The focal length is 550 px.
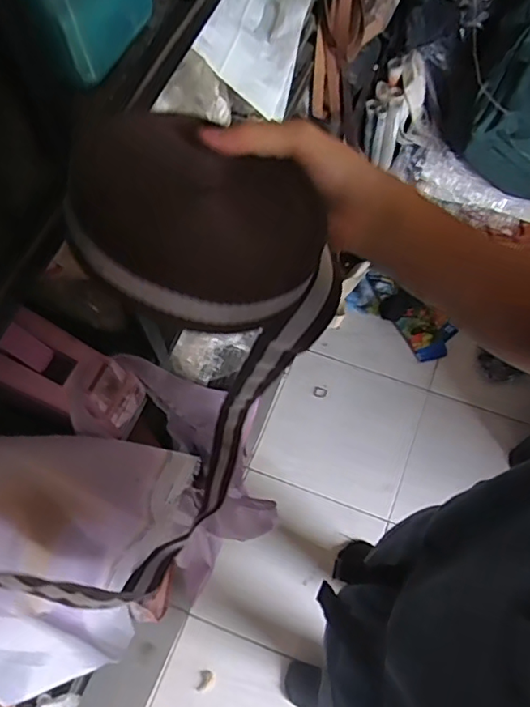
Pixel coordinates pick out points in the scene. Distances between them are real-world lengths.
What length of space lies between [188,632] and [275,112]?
3.860 feet

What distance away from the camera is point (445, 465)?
1478 millimetres

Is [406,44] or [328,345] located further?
[328,345]

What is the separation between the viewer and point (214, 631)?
51.19 inches

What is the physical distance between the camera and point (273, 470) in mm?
1473

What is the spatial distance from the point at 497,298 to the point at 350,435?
1174mm

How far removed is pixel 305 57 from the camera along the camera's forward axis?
2.744ft

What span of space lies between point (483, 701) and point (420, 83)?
1.271 m

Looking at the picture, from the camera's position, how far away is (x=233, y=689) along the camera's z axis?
125.0 centimetres

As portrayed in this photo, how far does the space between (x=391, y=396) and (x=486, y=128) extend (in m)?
0.719

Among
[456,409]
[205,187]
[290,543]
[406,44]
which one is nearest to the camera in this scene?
[205,187]

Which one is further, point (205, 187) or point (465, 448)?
point (465, 448)

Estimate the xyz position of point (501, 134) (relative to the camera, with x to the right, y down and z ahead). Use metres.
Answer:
(0.494, -0.451, 1.192)

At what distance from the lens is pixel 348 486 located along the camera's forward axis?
57.74 inches

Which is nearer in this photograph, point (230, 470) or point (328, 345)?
point (230, 470)

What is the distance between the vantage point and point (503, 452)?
1.469 metres

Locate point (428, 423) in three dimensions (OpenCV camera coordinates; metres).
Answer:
(0.460, 0.202, 1.540)

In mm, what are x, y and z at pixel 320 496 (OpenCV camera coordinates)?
(149, 387, 1452)

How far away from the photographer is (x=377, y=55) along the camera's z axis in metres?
1.228

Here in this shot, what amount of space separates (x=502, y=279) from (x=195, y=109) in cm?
36.9

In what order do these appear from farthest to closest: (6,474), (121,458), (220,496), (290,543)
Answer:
(290,543) → (220,496) → (121,458) → (6,474)

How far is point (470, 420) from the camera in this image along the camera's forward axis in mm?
1521

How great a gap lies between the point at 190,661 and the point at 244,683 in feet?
0.453
